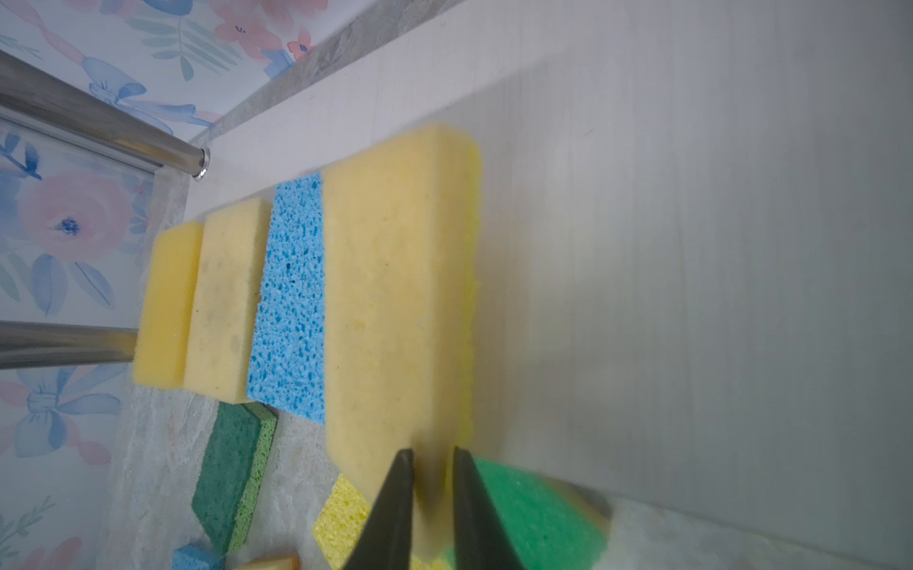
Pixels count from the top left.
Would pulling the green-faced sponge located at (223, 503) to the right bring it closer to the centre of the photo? Yes.
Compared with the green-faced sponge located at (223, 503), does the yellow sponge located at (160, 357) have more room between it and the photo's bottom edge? Yes.
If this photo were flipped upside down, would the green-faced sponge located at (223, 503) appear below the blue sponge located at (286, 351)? No.
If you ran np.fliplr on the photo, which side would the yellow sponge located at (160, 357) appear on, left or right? Right.
